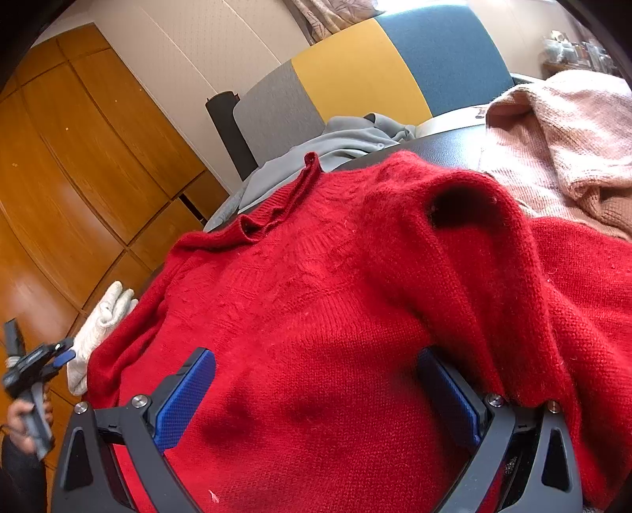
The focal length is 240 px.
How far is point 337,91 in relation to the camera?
2.168 feet

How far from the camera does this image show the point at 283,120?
0.792 metres

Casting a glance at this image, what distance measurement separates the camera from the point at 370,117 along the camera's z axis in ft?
2.133

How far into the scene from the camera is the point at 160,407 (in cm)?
6.1

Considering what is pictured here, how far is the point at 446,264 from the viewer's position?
3.45 inches

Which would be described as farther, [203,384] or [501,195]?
[203,384]

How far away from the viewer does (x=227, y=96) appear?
0.886m

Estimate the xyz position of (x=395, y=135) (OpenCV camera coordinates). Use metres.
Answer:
(0.242, -0.423, 0.628)

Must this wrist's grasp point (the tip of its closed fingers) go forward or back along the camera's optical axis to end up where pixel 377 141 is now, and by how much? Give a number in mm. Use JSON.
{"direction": "forward", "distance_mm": 475}

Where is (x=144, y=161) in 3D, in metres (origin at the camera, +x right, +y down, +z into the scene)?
(-0.894, -0.592, 0.943)

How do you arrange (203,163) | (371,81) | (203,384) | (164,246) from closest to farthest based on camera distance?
(203,384), (371,81), (164,246), (203,163)

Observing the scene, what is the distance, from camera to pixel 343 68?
60.1 cm

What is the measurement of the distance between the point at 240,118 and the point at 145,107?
783 millimetres

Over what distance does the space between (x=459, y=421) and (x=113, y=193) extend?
1287mm

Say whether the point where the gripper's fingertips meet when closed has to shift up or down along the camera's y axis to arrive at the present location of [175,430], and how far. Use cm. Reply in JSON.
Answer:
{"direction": "down", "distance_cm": 2.0}

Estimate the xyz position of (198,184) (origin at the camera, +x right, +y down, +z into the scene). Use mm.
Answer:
(-687, -530, 1251)

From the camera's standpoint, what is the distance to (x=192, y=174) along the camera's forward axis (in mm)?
1217

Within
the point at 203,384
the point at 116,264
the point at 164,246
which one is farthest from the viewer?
the point at 164,246

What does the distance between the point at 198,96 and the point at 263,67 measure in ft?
1.302

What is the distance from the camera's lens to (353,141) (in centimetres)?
61.4

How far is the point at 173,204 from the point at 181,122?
49.8 centimetres

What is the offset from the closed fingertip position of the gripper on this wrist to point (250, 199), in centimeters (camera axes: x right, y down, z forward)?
(-22.3, -29.3, 65.8)

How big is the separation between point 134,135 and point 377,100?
1.219m

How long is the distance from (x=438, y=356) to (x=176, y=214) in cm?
131.0

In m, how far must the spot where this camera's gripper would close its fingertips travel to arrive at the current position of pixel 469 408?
0.086

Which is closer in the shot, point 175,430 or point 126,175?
point 175,430
